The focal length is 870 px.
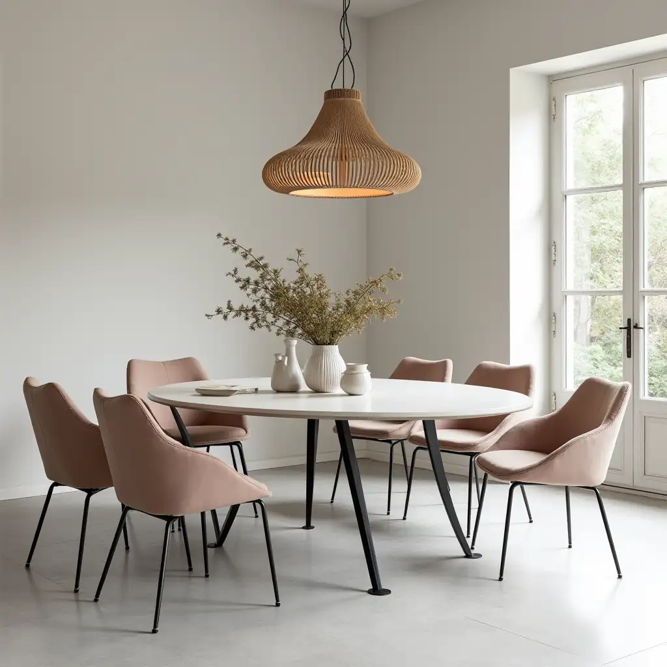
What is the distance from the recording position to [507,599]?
3.44m

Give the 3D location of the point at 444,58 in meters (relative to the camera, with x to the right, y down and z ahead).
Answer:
(0.80, -1.97, 6.20)

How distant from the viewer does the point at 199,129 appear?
6.00 meters

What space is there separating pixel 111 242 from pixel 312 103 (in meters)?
1.97

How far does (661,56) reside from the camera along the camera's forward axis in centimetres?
520

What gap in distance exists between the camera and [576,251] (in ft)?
19.0

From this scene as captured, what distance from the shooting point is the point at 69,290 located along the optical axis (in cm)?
547

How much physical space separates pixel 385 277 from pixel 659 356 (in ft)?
7.19

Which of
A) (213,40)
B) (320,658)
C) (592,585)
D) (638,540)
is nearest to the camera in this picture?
(320,658)

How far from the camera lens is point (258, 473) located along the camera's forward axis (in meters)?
6.13

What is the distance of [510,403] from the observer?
365cm

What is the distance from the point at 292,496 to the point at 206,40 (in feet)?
10.4

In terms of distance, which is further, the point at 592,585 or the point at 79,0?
the point at 79,0

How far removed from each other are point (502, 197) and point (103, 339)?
110 inches

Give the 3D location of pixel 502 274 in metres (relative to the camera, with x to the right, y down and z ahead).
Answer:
(1.14, -0.40, 5.82)

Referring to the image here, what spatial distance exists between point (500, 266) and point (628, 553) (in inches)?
91.6

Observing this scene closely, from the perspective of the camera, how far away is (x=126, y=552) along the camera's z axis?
4.12 m

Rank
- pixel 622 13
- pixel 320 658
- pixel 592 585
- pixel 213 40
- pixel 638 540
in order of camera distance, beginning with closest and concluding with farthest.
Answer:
pixel 320 658 < pixel 592 585 < pixel 638 540 < pixel 622 13 < pixel 213 40

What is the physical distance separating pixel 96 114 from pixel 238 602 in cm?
346

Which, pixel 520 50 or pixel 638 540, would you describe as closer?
pixel 638 540

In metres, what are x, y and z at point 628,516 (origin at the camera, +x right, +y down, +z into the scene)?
(1.63, 1.01, 4.78)

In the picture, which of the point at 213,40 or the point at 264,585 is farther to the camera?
the point at 213,40

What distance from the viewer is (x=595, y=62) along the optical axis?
18.0ft
